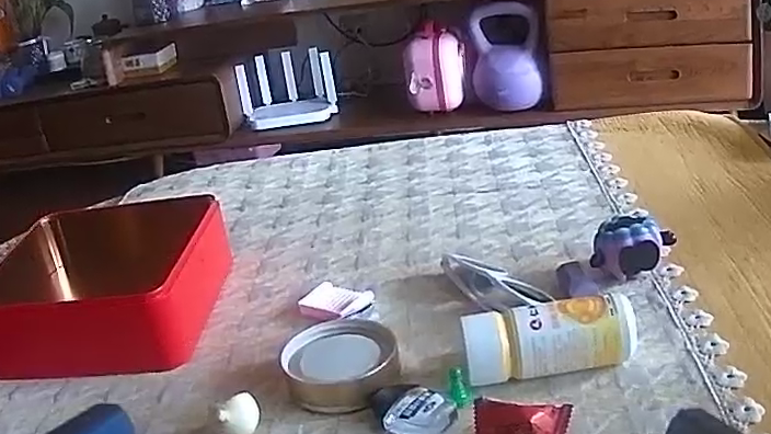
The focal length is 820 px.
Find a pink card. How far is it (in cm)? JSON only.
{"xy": [336, 300], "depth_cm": 60.7}
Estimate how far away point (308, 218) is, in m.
0.772
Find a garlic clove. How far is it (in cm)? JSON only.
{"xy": [238, 413], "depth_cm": 47.3}
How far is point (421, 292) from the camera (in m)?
0.619
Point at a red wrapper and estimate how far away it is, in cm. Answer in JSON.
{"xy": [520, 424], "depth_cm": 43.2}
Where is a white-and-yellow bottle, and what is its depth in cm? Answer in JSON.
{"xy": [550, 337], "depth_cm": 47.4}
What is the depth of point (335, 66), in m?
2.264
